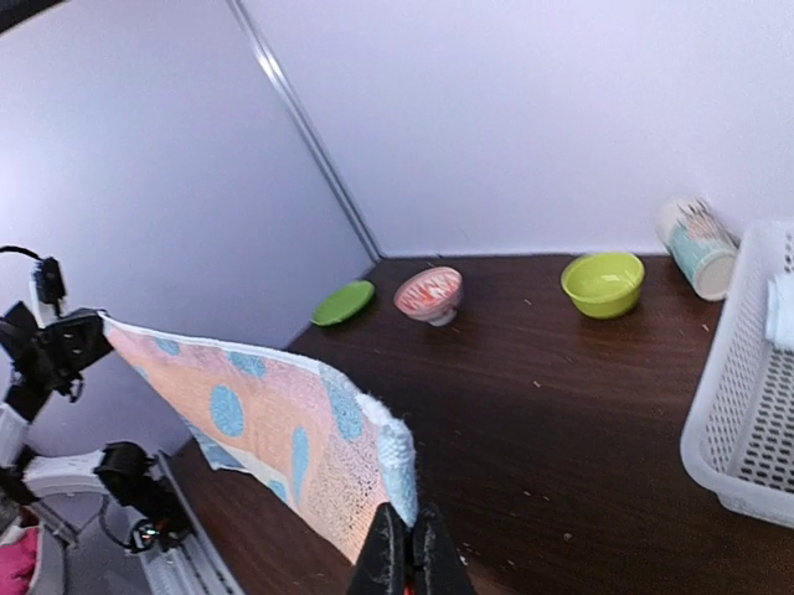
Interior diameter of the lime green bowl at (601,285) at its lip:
10.1 centimetres
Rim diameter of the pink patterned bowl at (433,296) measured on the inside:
10.1 centimetres
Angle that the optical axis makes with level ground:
26 deg
